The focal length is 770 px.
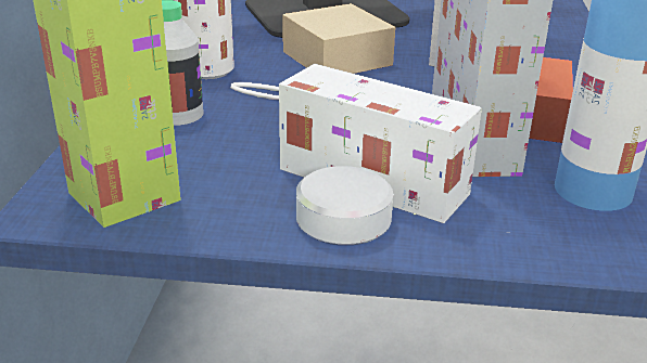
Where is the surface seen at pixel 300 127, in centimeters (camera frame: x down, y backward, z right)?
(-5.1, -72.8, -2.2)

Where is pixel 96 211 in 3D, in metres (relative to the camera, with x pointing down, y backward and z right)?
(0.026, -0.675, -0.196)

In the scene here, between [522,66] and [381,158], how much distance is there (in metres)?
0.157

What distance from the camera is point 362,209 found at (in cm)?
64.0

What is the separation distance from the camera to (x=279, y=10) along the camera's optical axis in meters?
1.165

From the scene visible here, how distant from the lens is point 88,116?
620 mm

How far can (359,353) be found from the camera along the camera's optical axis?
1.801 m

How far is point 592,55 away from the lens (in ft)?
2.153

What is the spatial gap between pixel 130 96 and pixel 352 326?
1.338m

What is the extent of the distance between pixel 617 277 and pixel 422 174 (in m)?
0.185

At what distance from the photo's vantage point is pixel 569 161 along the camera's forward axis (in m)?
0.710

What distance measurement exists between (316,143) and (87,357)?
3.328 ft

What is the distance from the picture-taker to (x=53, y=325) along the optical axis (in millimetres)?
1382

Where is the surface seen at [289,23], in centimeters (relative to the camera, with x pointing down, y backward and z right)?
(-20.5, -100.6, -4.4)

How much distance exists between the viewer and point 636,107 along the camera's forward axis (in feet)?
2.152

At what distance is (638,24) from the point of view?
619 millimetres
